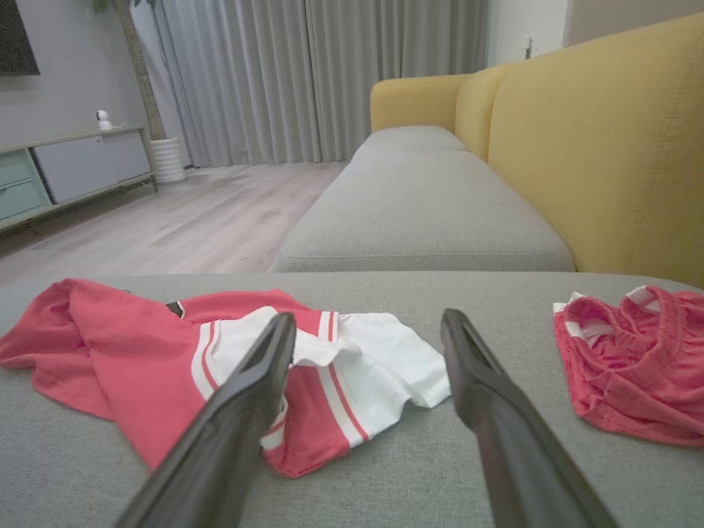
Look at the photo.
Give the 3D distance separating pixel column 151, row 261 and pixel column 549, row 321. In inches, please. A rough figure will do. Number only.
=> 67
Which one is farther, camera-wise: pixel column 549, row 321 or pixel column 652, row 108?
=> pixel column 652, row 108
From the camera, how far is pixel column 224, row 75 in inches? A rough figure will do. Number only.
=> 146
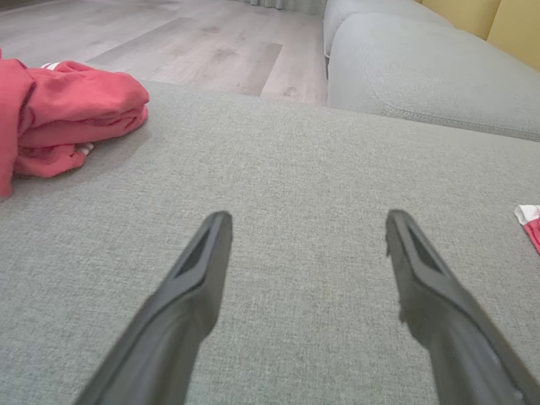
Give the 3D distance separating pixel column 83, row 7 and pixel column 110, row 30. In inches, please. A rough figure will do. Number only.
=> 22
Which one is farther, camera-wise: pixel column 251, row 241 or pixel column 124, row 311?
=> pixel column 251, row 241
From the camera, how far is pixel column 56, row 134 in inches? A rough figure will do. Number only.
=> 11
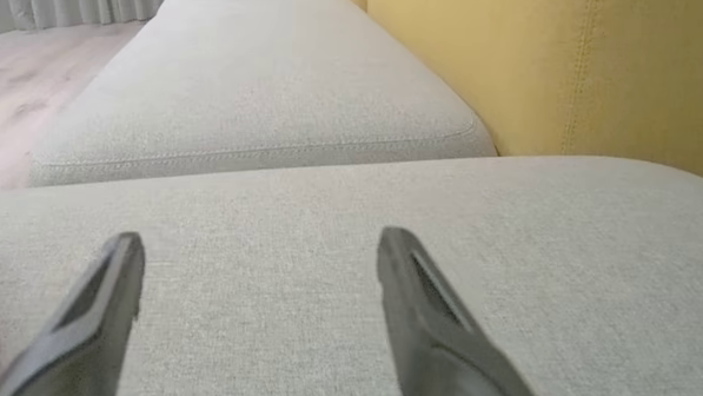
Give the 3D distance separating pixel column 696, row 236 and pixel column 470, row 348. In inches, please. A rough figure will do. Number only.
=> 14
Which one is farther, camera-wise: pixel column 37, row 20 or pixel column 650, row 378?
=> pixel column 37, row 20
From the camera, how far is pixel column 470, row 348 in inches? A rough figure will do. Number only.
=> 3
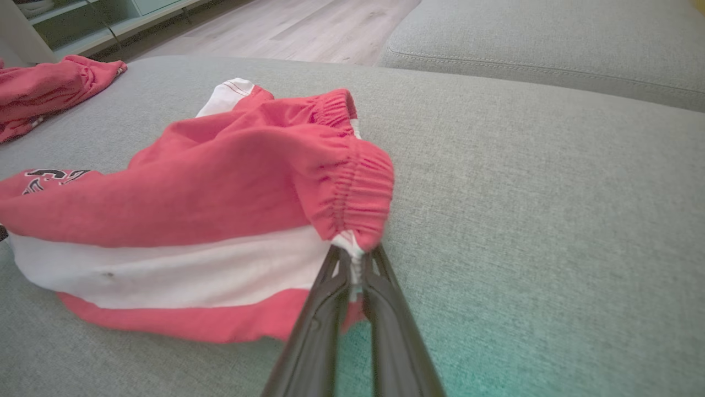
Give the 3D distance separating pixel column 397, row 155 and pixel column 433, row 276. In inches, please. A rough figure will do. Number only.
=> 4
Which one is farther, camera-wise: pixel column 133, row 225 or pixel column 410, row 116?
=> pixel column 410, row 116
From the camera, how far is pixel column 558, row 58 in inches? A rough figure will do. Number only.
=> 14
